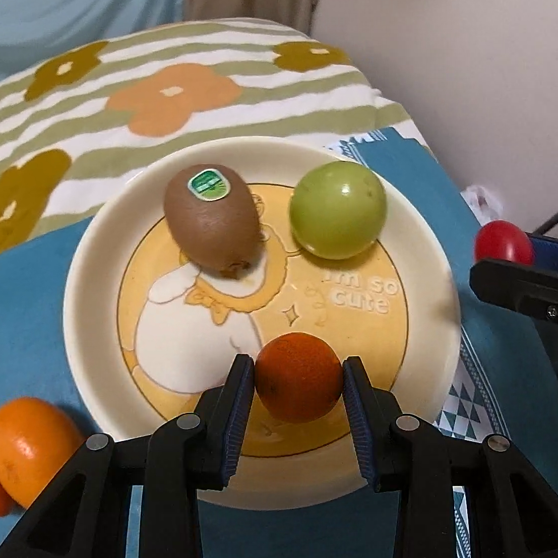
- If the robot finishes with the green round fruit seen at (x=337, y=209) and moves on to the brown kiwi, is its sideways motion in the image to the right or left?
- left
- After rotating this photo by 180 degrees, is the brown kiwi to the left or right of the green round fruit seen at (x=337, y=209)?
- right
